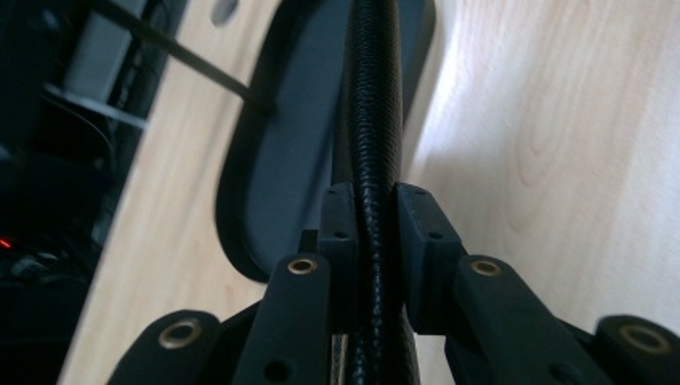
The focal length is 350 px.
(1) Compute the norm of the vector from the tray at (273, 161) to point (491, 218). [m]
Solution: Somewhere around 0.197 metres.
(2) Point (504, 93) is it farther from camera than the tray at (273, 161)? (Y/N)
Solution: N
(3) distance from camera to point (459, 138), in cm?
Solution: Point (459, 138) sits about 24.5 centimetres away.
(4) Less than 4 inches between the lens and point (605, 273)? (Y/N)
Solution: N
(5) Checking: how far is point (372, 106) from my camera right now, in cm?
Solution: 11.9 centimetres from the camera.
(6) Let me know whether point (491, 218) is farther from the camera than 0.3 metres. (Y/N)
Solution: N
